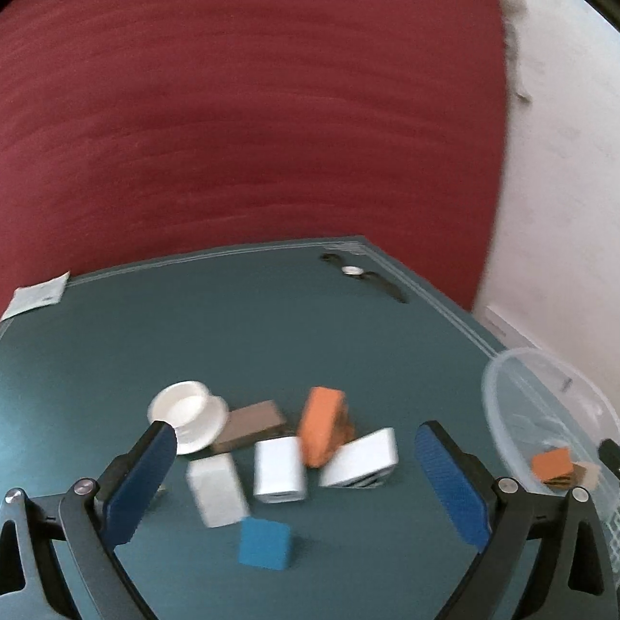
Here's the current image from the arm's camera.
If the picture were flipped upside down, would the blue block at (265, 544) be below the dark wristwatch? no
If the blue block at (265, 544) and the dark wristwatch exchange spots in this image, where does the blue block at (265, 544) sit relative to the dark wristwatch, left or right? right
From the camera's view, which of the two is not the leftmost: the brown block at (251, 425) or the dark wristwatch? the dark wristwatch
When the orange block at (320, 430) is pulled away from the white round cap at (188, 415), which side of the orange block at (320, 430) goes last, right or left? left
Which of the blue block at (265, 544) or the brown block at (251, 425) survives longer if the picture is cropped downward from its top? the blue block
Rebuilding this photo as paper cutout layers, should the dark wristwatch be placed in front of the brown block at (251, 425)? no
